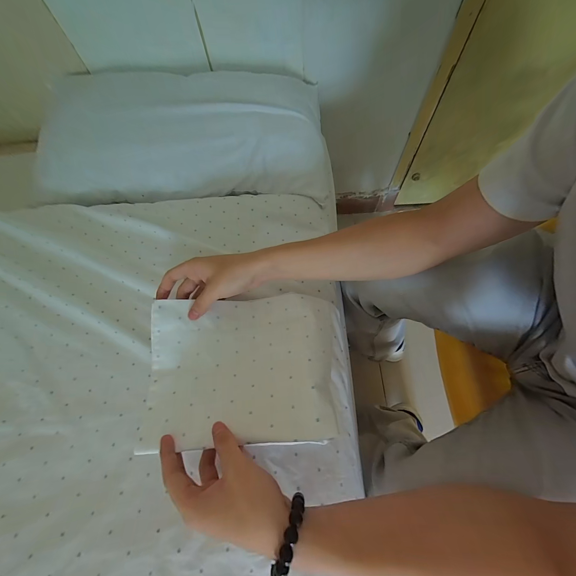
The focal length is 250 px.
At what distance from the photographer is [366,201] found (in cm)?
114.8

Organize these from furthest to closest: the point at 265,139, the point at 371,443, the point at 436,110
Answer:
the point at 436,110 → the point at 371,443 → the point at 265,139

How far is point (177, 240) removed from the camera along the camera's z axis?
1.521 ft

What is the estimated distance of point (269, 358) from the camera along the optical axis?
1.134 feet

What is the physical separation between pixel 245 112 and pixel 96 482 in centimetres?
64.8

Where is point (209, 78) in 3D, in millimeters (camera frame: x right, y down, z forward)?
(-174, -463, 556)

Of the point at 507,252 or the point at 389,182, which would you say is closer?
the point at 507,252

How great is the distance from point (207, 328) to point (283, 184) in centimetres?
32.1

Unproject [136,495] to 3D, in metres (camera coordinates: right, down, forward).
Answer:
(-0.185, 0.253, 0.306)

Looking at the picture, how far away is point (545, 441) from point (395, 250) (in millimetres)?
318

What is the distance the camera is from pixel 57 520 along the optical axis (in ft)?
0.961

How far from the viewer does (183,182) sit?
1.816 feet

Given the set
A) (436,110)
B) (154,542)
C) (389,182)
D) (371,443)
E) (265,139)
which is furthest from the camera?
(389,182)

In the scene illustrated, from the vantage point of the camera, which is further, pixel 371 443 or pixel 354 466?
pixel 371 443

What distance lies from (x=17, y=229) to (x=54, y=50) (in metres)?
0.482

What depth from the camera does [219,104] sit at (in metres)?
0.498

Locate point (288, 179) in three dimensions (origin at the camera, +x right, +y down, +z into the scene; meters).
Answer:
(0.000, -0.217, 0.501)

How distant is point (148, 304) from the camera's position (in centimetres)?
41.9

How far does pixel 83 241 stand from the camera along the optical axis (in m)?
0.467

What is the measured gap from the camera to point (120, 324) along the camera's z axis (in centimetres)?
40.7

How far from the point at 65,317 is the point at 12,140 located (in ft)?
2.622

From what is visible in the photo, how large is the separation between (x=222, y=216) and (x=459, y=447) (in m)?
0.534

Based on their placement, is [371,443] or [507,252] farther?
[371,443]
